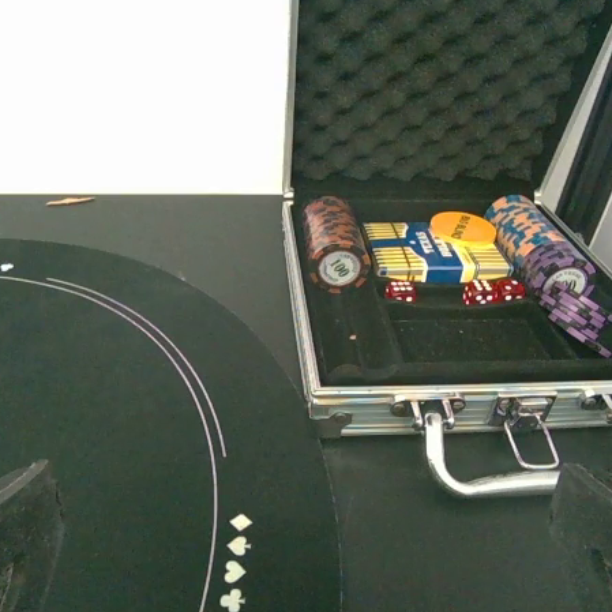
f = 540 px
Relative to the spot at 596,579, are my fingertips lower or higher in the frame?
The fingertips are higher in the frame.
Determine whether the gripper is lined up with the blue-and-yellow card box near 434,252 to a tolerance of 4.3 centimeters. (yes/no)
No.
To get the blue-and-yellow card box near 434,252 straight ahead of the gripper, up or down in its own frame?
It's down.
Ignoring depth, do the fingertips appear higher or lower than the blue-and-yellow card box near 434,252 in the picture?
The fingertips are lower in the picture.
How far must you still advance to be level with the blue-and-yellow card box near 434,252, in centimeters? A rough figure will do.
The blue-and-yellow card box near 434,252: 27 centimeters.
